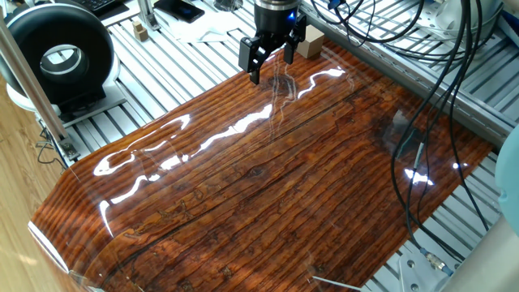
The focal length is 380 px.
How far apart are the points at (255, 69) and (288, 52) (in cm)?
9.8
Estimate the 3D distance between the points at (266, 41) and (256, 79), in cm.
7.8
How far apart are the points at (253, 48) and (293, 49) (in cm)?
12.1
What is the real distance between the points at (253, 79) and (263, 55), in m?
0.06
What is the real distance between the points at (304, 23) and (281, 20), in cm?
9.8
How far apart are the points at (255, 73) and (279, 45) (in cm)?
6.8
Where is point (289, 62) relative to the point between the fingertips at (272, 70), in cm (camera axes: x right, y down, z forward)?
3.6, -2.0, 1.2
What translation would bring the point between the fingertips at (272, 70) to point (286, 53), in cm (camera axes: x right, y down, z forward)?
2.9, -3.5, 0.6
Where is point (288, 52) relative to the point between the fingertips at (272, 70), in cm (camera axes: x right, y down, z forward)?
3.2, -3.7, -0.1
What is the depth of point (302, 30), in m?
0.71
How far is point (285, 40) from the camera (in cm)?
69.1
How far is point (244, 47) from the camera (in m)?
0.65
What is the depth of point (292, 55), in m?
0.74
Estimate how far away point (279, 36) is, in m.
0.68
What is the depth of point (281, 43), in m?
0.69
